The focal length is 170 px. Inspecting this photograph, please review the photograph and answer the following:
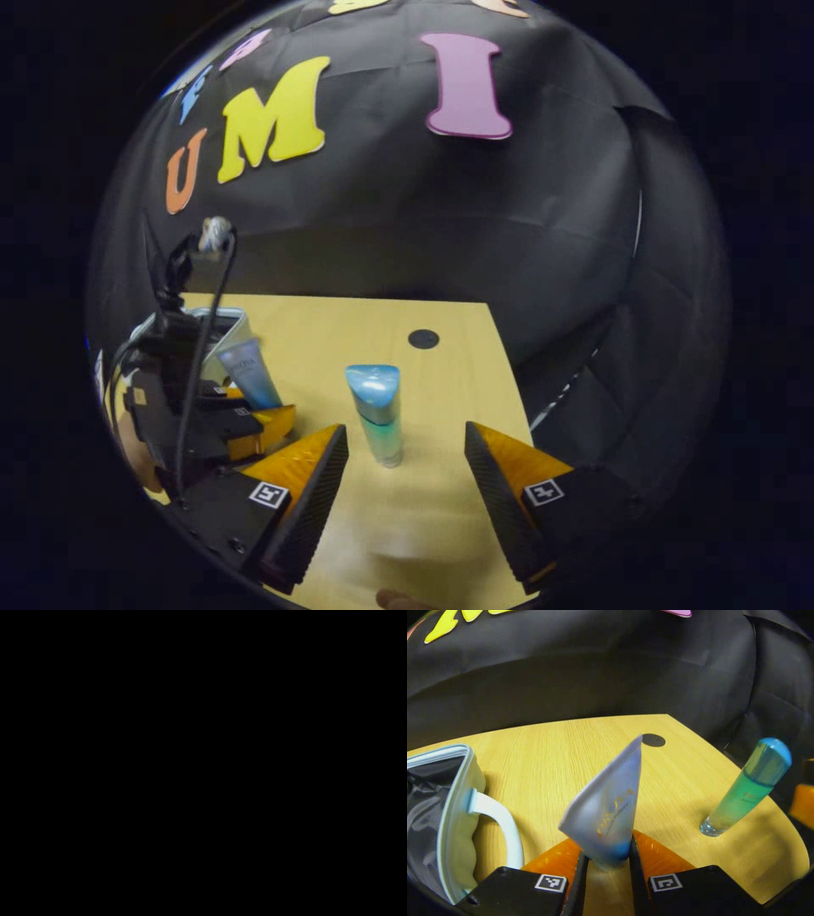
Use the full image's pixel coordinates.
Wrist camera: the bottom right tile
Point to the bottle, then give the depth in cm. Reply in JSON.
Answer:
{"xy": [746, 789], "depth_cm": 10.7}

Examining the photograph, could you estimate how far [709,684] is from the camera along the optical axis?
0.416m

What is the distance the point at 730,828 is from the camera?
17.4 centimetres

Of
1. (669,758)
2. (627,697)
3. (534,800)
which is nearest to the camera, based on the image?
(534,800)

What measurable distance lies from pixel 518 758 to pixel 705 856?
33.5cm

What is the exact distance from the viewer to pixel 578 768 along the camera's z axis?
0.865ft

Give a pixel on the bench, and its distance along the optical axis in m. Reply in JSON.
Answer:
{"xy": [571, 754], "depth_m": 0.290}

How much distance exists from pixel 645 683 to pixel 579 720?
19.9 centimetres

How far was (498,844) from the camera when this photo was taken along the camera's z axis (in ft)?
0.467

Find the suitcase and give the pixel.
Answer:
[456,817]

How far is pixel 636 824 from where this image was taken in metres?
0.190

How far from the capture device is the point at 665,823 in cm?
19.0

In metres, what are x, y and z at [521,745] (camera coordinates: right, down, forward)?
(-0.179, -0.039, 0.303)

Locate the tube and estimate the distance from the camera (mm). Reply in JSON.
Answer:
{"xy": [605, 812], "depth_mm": 82}

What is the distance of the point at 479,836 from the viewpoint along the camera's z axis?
14.3 centimetres

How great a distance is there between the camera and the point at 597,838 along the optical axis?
81 mm

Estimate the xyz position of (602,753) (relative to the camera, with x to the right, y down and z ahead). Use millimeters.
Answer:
(-15, -18, 298)

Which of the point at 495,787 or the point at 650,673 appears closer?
the point at 495,787

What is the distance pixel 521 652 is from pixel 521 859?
15.18 inches

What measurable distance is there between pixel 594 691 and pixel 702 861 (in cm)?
41.0

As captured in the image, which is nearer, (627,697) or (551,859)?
(551,859)
